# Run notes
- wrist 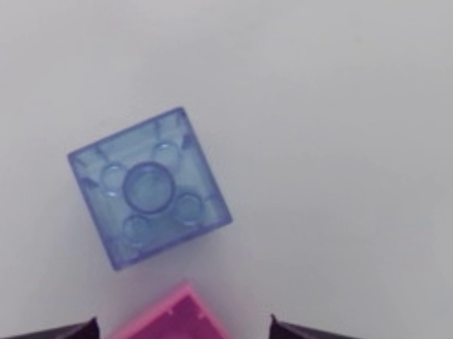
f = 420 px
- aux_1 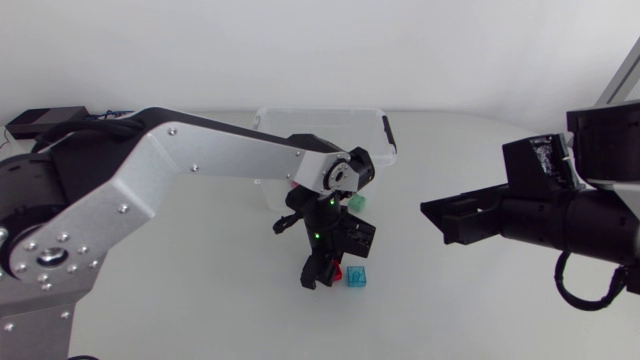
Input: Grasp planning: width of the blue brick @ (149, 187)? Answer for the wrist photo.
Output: I'd estimate 3.1 cm.
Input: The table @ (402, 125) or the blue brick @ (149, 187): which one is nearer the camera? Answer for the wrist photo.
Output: The blue brick is closer to the camera.
